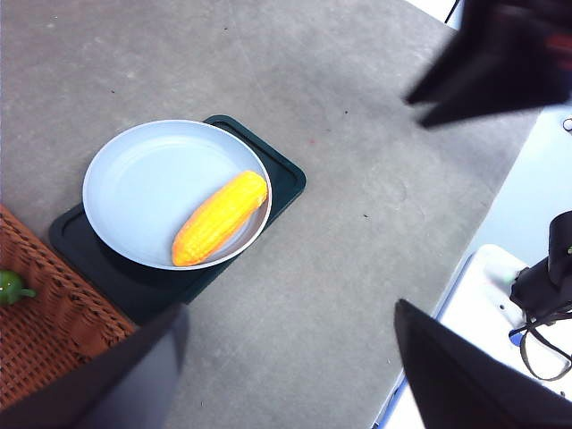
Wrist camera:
Query: lateral offset of the green pepper @ (x=12, y=290) from the gripper fingers?
(A) 24.2 centimeters to the right
(B) 24.2 centimeters to the left
Result: (B) 24.2 centimeters to the left
Query: lateral offset of the basket @ (x=54, y=331) from the gripper fingers?
(A) 21.6 centimeters to the left
(B) 21.6 centimeters to the right
Result: (A) 21.6 centimeters to the left
Query: From the tips of the fingers, how far forward along the approach axis is the green pepper @ (x=12, y=290)?
(A) 6.2 centimeters
(B) 36.2 centimeters
(C) 11.2 centimeters
(D) 20.1 centimeters
Result: (D) 20.1 centimeters
Query: Estimate depth: the basket @ (x=54, y=331).
(A) 59.7 centimeters
(B) 37.0 centimeters
Result: (B) 37.0 centimeters
Query: The basket @ (x=54, y=331): how far above or below the gripper axis, as the wrist camera sees it?
(A) 15.7 centimeters up
(B) 15.7 centimeters down
Result: (B) 15.7 centimeters down
